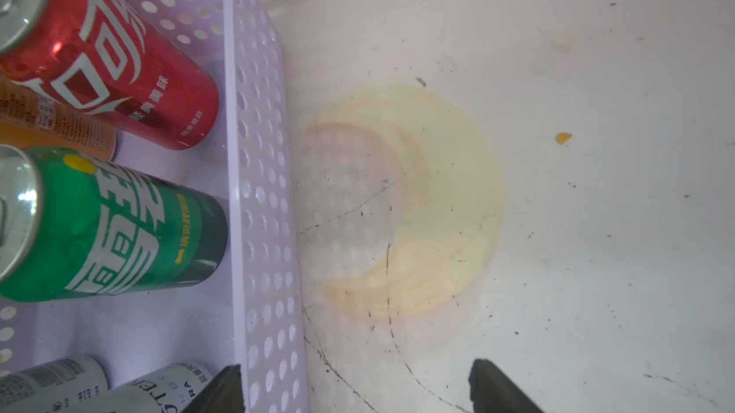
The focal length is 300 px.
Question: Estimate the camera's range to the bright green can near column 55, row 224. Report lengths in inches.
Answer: 4.8 inches.

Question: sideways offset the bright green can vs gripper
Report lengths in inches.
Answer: 4.9 inches to the left.

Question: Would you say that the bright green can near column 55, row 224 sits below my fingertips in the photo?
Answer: No.

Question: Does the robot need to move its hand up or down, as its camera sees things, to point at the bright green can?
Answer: Up.

